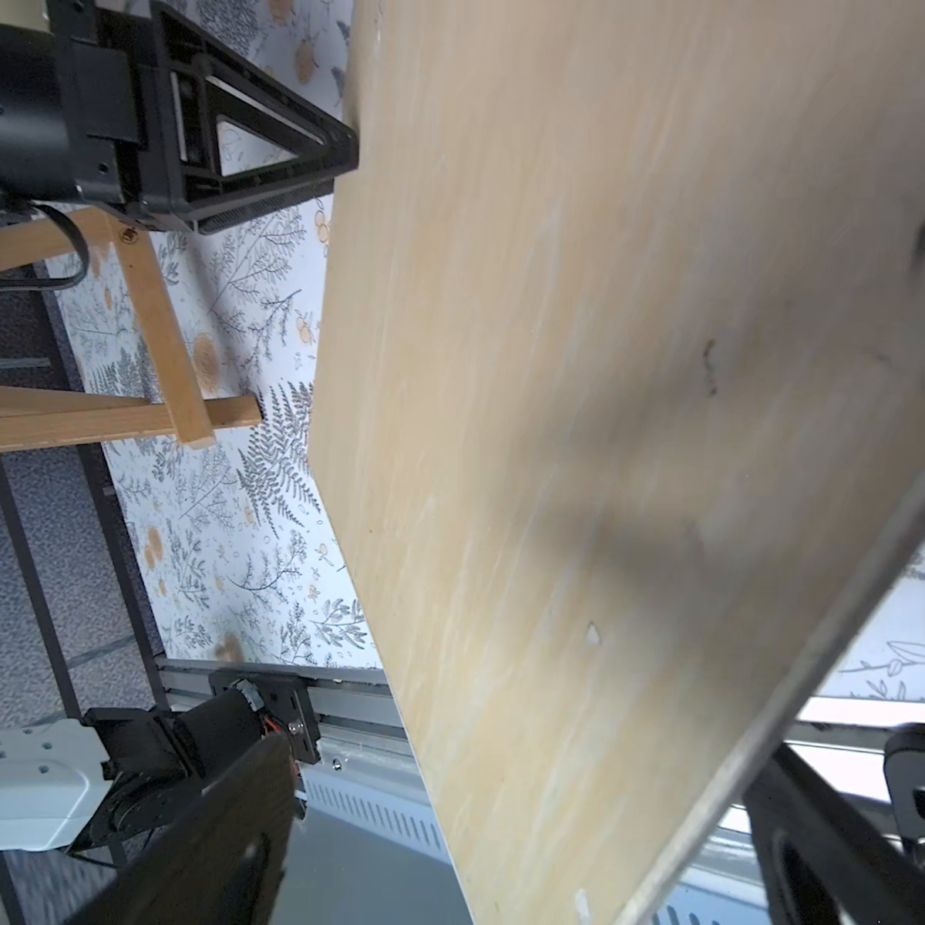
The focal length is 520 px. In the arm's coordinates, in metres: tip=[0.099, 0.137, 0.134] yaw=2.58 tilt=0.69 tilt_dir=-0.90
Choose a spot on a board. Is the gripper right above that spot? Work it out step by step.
Board: pixel (724, 248)
Going straight down, the gripper lands at: (571, 704)
Error right in the picture: about 0.021 m
Error up in the picture: about 0.084 m
Picture right, in the arm's axes = (cos(yaw), sin(yaw)) = (cos(2.58), sin(2.58)) = (-0.846, 0.533)
Picture up, in the arm's axes = (-sin(yaw), cos(yaw)) = (-0.533, -0.846)
Move = error right * picture right + error up * picture up = 0.021 * (-0.846, 0.533) + 0.084 * (-0.533, -0.846) = (-0.063, -0.060) m
Target = tip + move = (0.099, 0.137) + (-0.063, -0.060) = (0.036, 0.077) m
Distance to move = sqrt((-0.063)^2 + (-0.060)^2) = 0.087 m
Lined up (within 0.02 m)? 0.087 >= 0.02, so no
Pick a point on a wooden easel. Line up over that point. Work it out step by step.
Wooden easel: pixel (15, 418)
Going straight down, the gripper lands at: (571, 704)
Error right in the picture: about -0.393 m
Error up in the picture: about 0.018 m
Picture right, in the arm's axes = (cos(yaw), sin(yaw)) = (cos(2.58), sin(2.58)) = (-0.846, 0.533)
Picture up, in the arm's axes = (-sin(yaw), cos(yaw)) = (-0.533, -0.846)
Move = error right * picture right + error up * picture up = -0.393 * (-0.846, 0.533) + 0.018 * (-0.533, -0.846) = (0.323, -0.225) m
Target = tip + move = (0.099, 0.137) + (0.323, -0.225) = (0.422, -0.088) m
Distance to move = sqrt(0.323^2 + (-0.225)^2) = 0.394 m
Already lined up (within 0.02 m)? 0.394 >= 0.02, so no
